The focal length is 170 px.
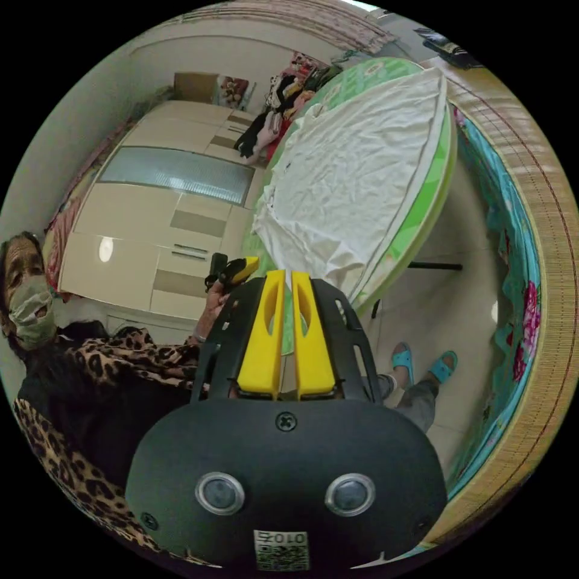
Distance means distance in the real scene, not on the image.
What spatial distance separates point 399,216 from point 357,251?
67 millimetres

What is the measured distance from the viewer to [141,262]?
96.6cm

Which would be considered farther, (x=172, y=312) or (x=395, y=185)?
(x=172, y=312)

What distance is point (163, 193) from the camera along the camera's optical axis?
99.9cm

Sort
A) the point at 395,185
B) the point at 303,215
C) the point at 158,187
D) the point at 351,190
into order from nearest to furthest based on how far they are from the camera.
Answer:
the point at 395,185 → the point at 351,190 → the point at 303,215 → the point at 158,187

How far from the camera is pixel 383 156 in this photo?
16.5 cm

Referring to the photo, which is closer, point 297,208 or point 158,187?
point 297,208

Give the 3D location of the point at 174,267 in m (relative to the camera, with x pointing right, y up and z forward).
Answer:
(-0.855, 0.206, 1.069)

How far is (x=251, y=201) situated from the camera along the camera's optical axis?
1343 mm

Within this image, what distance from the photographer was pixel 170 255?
3.466 ft

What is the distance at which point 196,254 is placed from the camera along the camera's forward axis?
3.739ft

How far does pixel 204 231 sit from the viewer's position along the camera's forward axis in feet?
3.81

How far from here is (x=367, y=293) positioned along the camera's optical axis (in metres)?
0.18

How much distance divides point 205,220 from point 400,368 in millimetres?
1656

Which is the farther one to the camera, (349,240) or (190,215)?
(190,215)

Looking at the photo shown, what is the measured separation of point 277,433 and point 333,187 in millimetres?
331

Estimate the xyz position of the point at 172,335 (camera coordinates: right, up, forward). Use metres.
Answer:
(-0.889, -0.307, 1.078)

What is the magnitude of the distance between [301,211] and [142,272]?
1288mm

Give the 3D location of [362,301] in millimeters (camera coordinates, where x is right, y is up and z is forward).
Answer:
(85, -7, 185)

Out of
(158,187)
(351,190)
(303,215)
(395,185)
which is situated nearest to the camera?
(395,185)

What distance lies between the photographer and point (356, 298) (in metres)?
0.19

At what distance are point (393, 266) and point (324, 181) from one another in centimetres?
24.0

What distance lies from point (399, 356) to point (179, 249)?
1.62 metres
